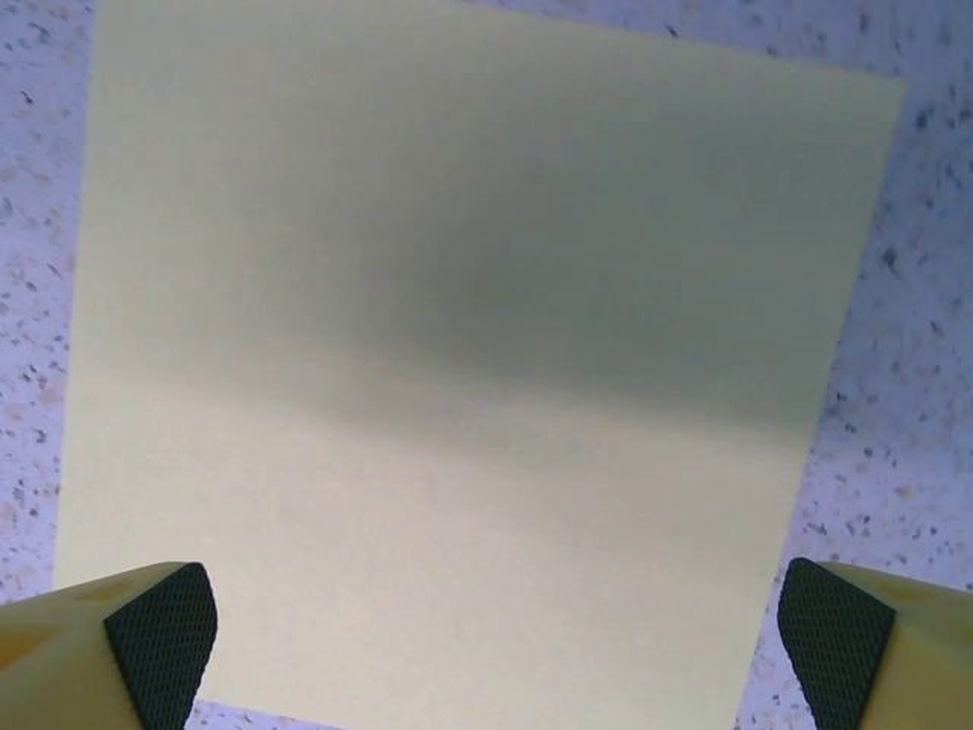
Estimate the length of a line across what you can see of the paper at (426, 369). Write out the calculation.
Actual span: about 18.8 cm
Opposite edges: (77, 309), (811, 436)
Span in pixels = sqrt((811 - 77)^2 + (436 - 309)^2) = 745 px
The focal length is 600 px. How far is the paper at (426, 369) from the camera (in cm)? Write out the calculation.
Depth = focal length * actual span / span in pixels = 600 * 18.8 / 745 = 15.1 cm
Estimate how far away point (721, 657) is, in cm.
15.6
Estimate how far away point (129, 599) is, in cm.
7.5
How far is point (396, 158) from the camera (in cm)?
14.2
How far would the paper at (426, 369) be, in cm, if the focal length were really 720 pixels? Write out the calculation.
Depth = focal length * actual span / span in pixels = 720 * 18.8 / 745 = 18.2 cm
